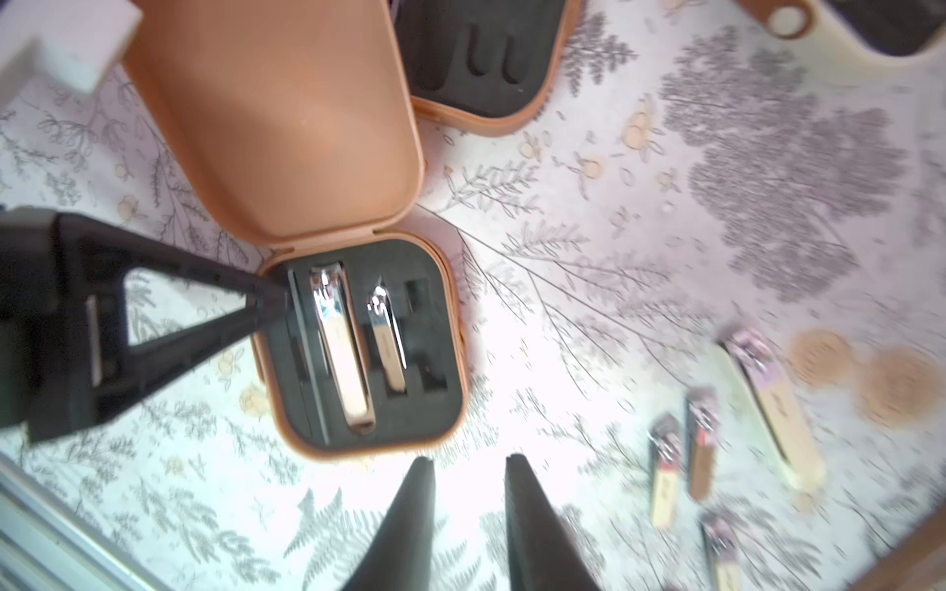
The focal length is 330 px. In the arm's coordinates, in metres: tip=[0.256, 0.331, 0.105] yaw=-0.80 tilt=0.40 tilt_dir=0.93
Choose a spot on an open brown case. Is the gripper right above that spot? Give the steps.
Open brown case: at (435, 415)
Going straight down, the gripper lands at: (480, 377)
Error right in the picture ≈ -0.022 m
Error up in the picture ≈ -0.016 m
Picture right, in the arm's axes = (cos(yaw), sin(yaw)) = (cos(-0.80), sin(-0.80)) = (0.697, -0.717)
Picture up, in the arm's axes = (-sin(yaw), cos(yaw)) = (0.717, 0.697)
Move = error right × picture right + error up × picture up = -0.022 × (0.697, -0.717) + (-0.016) × (0.717, 0.697) = (-0.027, 0.005) m
Goal = tip + move = (0.256, 0.331) + (-0.027, 0.005) = (0.229, 0.336) m
Length of the move = √((-0.027)² + 0.005²) = 0.027 m
Lined up (within 0.02 m)? 0.027 ≥ 0.02, so no
